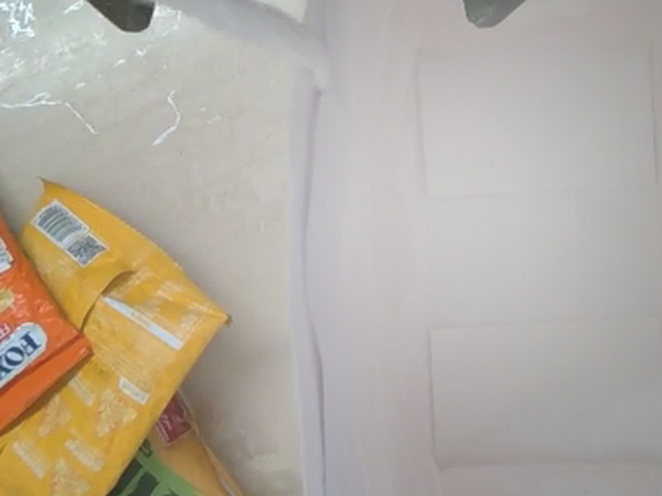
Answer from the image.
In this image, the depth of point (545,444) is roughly 13.1 in.
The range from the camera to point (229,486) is 13.1 in.
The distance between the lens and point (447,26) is 13.1 in.
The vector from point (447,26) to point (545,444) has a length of 8.3 in.
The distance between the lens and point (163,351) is 11.7 in.
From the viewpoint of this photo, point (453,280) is 13.2 in away.
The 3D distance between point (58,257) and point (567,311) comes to 9.8 in.
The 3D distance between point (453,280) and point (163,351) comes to 5.6 in.
